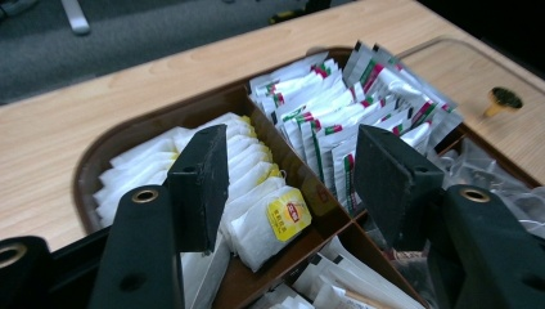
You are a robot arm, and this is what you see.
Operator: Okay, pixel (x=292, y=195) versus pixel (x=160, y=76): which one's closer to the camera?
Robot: That would be pixel (x=292, y=195).
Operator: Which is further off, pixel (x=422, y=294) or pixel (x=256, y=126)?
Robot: Pixel (x=256, y=126) is further away.
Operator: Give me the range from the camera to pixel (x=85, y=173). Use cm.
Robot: It's about 15.6 centimetres away.
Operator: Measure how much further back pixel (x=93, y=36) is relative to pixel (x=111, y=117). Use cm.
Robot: That's about 101.2 centimetres.
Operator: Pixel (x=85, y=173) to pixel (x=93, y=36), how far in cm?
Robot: Close to 142.6 centimetres.
